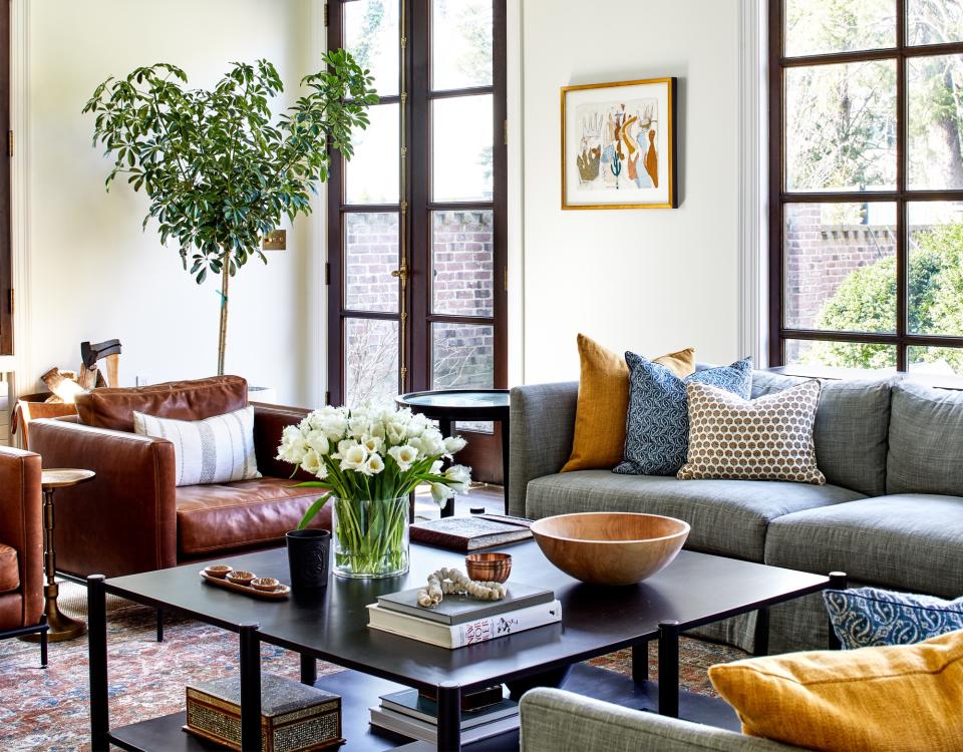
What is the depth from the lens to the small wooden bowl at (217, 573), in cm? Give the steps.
Opposite edges: (203, 571), (232, 572)
Actual size parallel to the image plane ≈ 6.5 cm
Size in the image = √((232 − 203)² + (572 − 571)²) = 29 px
Focal length ≈ 1260 px
Distance = focal length × actual size ÷ size in the image = 1260 × 6.5 ÷ 29 = 282.4 cm
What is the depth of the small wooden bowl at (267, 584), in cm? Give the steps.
Opposite edges: (251, 580), (284, 586)
Actual size parallel to the image plane ≈ 7.5 cm
Size in the image = √((284 − 251)² + (586 − 580)²) = 34 px
Distance = focal length × actual size ÷ size in the image = 1260 × 7.5 ÷ 34 = 277.9 cm
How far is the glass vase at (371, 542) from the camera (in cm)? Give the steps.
Opposite edges: (369, 500), (369, 579)
Actual size parallel to the image plane ≈ 18.3 cm
Size in the image = 579 − 500 = 79 px
Distance = focal length × actual size ÷ size in the image = 1260 × 18.3 ÷ 79 = 291.9 cm
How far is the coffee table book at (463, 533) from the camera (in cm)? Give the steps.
Opposite edges: (410, 536), (530, 531)
Actual size parallel to the image plane ≈ 31.4 cm
Size in the image = √((530 − 410)² + (536 − 531)²) = 120 px
Distance = focal length × actual size ÷ size in the image = 1260 × 31.4 ÷ 120 = 329.7 cm
